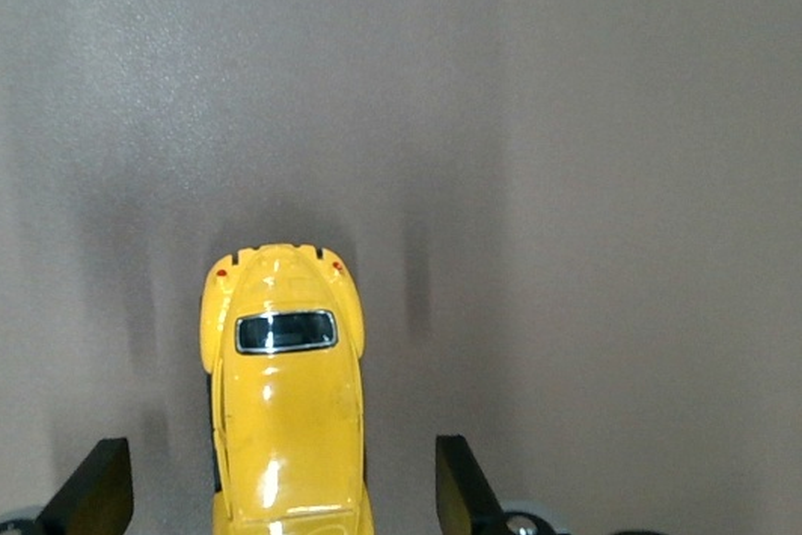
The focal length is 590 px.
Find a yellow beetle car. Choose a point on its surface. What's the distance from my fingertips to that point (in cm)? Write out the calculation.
Where the fingertips would meet: pixel (284, 449), depth: about 16.4 cm
Yellow beetle car: pixel (281, 329), depth: about 16.0 cm
Forward = object depth - fingertip depth = 16.0 - 16.4 = -0.4 cm
Right of the fingertips: about -0.1 cm
Down from the fingertips: about -3.5 cm
Straight-line distance = sqrt(forward^2 + right^2 + down^2) = sqrt((-0.4)^2 + (-0.1)^2 + (-3.5)^2) = 3.5 cm
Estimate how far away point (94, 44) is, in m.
0.173
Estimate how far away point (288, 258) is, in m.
0.172
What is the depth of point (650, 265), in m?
0.201
